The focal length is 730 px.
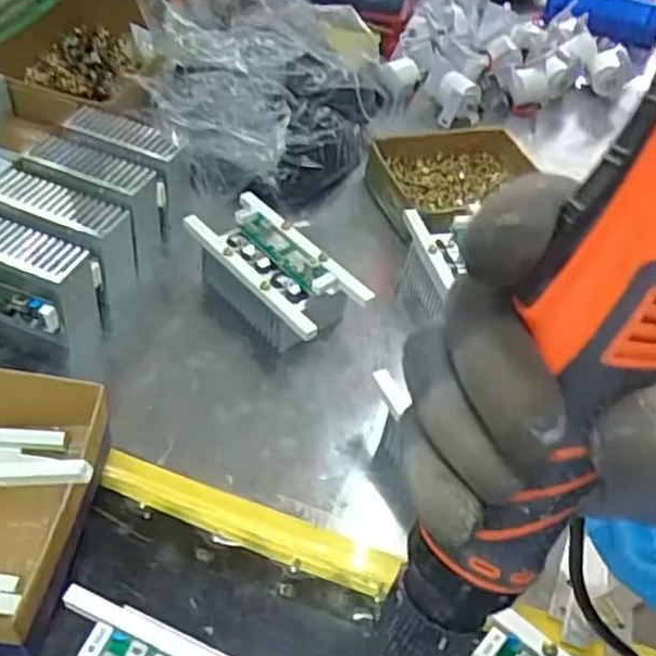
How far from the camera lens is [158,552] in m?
0.503

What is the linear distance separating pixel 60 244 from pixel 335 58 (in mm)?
430

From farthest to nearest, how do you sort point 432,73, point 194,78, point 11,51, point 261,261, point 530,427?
1. point 432,73
2. point 11,51
3. point 194,78
4. point 261,261
5. point 530,427

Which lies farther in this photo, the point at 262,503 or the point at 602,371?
the point at 262,503

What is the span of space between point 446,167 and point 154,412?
1.552 feet

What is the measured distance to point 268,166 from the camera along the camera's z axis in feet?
2.535

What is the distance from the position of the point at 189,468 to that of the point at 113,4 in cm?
64.0

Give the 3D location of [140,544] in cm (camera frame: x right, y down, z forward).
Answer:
(-13.2, 15.3, 50.5)

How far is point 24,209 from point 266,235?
0.696 ft

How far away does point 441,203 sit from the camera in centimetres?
81.9

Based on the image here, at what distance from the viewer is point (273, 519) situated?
21.12 inches

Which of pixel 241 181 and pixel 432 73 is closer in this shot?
pixel 241 181

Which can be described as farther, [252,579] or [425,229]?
[425,229]

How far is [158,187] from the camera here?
70.1 centimetres

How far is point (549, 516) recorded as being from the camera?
0.670 ft

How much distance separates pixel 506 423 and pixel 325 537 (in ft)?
1.249

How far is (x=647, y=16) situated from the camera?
1.199m

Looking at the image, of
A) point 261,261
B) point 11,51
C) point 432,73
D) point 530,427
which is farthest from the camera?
point 432,73

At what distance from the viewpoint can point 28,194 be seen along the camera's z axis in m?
0.626

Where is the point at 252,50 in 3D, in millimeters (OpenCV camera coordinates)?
(-75, -276, 731)

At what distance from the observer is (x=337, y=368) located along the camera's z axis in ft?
2.148

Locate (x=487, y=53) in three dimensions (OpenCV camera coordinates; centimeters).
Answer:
(22.0, -38.0, 102.8)

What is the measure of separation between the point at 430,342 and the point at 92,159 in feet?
1.812
